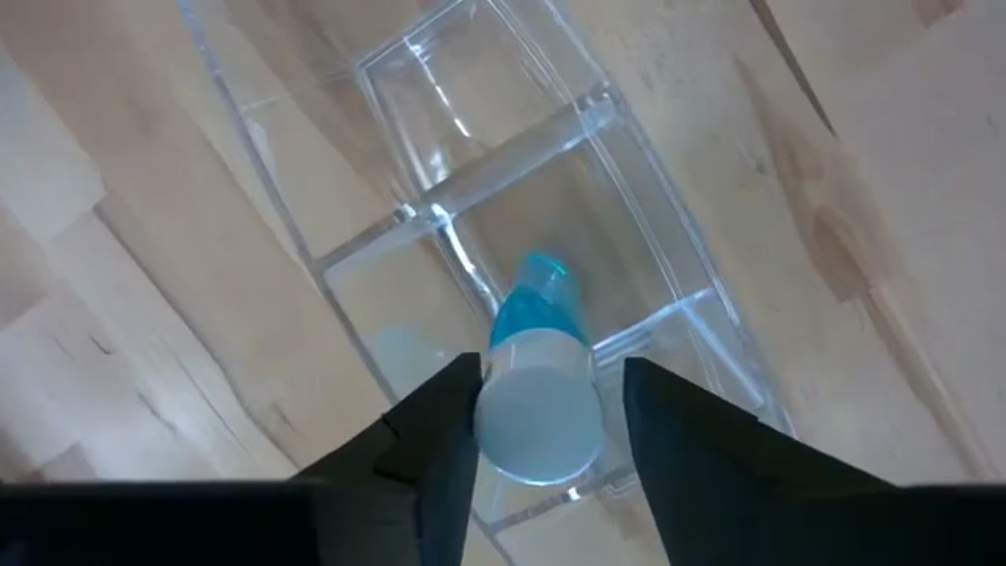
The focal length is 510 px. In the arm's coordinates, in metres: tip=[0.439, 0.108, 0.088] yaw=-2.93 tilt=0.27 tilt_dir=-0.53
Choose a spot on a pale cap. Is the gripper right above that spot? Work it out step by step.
Pale cap: pixel (535, 392)
Going straight down, the gripper lands at: (554, 376)
Gap right in the picture ≈ -0.001 m
Gap up in the picture ≈ 0.005 m, after correcting for the viewing angle (in raw pixels, the point is below the landing spot)
Picture right, in the arm's axes = (cos(yaw), sin(yaw)) = (cos(-2.93), sin(-2.93)) = (-0.978, -0.210)
Picture up, in the arm's axes = (-sin(yaw), cos(yaw)) = (0.210, -0.978)
Move = gap right * picture right + gap up * picture up = -0.001 * (-0.978, -0.210) + 0.005 * (0.210, -0.978) = (0.002, -0.005) m
New position = tip + move = (0.439, 0.108) + (0.002, -0.005) = (0.441, 0.103) m
Length of the move = sqrt(0.002^2 + (-0.005)^2) = 0.005 m
Lined up (within 0.02 m)? 0.005 < 0.02, so yes
